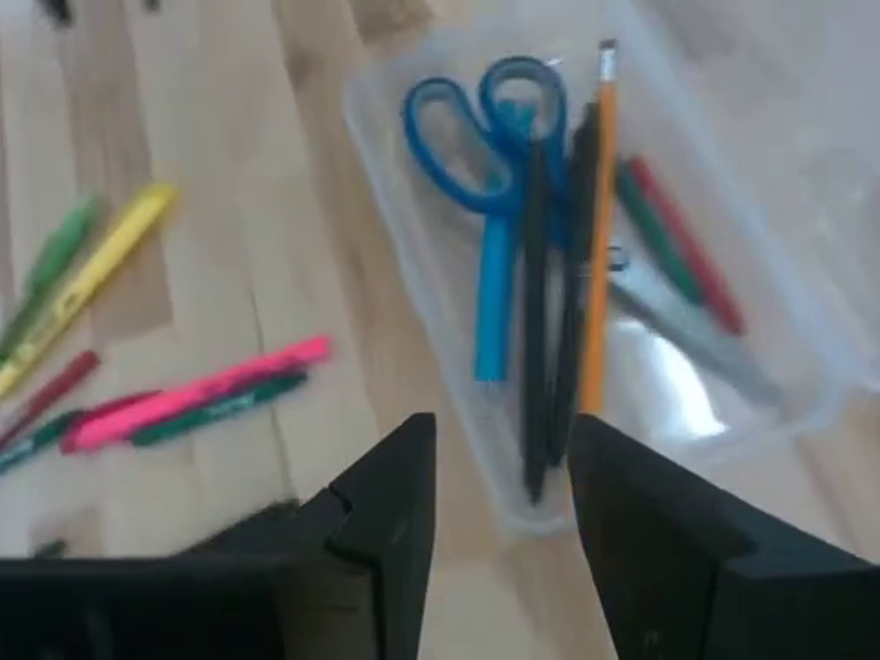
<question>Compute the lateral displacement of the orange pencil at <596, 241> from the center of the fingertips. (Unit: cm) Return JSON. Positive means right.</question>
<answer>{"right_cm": 5}</answer>
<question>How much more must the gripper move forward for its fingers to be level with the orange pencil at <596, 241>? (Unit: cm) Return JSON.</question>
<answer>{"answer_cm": 14}</answer>
